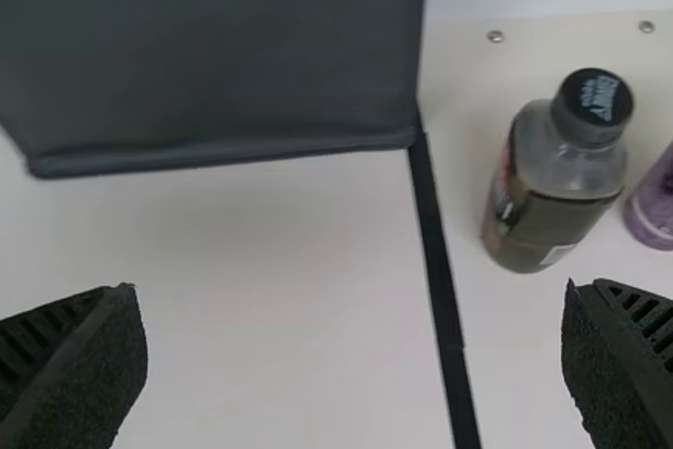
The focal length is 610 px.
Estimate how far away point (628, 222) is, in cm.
46.2
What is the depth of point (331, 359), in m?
0.414
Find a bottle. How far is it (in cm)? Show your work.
Location: (563, 163)
Endpoints: (504, 151), (620, 192)
Apparent span = sqrt((620 - 504)^2 + (192 - 151)^2) = 123 px
True span: about 6.9 cm
Depth = focal length * true span / apparent span = 610 * 6.9 / 123 = 34.2 cm
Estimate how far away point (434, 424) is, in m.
0.400
